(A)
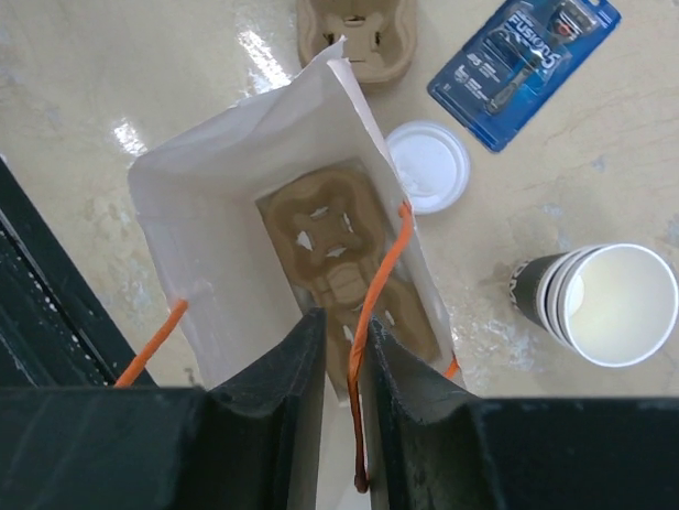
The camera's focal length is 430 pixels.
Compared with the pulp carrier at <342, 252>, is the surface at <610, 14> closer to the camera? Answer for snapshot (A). no
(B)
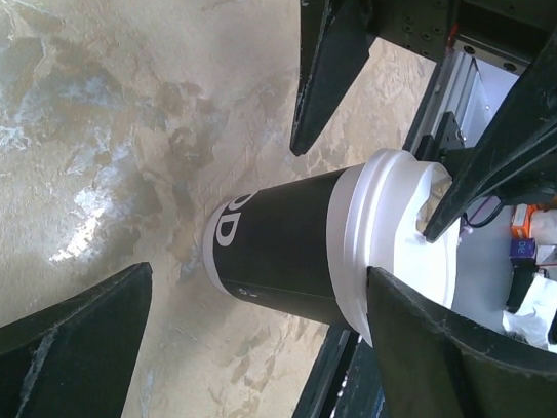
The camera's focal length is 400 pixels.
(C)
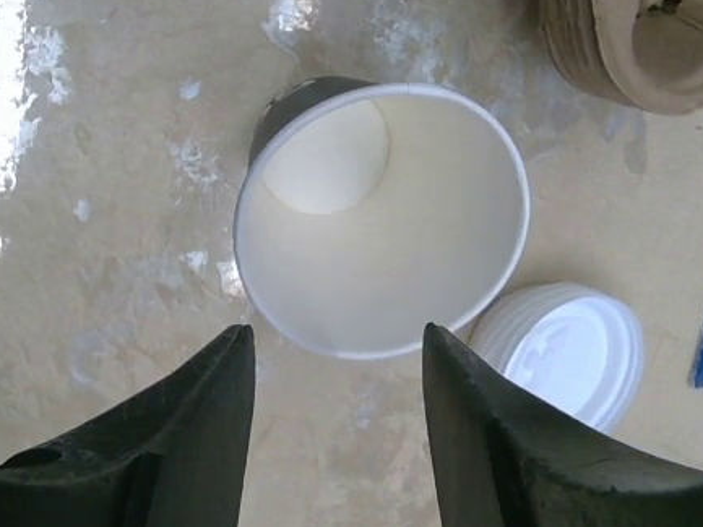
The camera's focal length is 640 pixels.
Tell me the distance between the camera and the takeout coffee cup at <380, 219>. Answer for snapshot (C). about 0.277 m
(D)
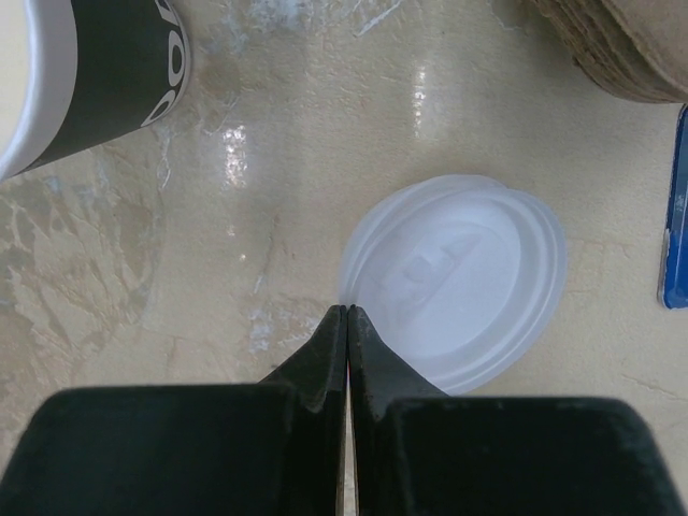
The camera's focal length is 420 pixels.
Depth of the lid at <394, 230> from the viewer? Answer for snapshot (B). about 0.147 m
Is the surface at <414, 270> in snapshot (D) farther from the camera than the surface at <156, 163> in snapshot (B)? no
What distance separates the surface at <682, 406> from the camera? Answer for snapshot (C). about 0.409 m
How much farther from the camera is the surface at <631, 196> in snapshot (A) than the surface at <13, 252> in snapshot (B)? 0.294 m
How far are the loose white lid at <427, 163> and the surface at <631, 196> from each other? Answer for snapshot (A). about 0.224 m
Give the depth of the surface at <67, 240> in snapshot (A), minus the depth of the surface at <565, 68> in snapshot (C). 0.214 m
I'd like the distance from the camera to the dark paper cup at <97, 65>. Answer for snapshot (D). about 0.109 m
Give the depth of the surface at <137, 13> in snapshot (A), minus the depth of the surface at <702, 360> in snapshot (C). 0.065 m
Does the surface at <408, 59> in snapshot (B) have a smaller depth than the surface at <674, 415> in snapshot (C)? no
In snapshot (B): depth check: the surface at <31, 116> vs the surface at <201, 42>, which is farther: the surface at <201, 42>
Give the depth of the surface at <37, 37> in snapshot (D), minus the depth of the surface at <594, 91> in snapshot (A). -0.370 m
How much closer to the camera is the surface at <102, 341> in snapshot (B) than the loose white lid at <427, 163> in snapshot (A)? 0.337 m
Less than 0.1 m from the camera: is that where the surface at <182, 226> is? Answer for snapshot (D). no
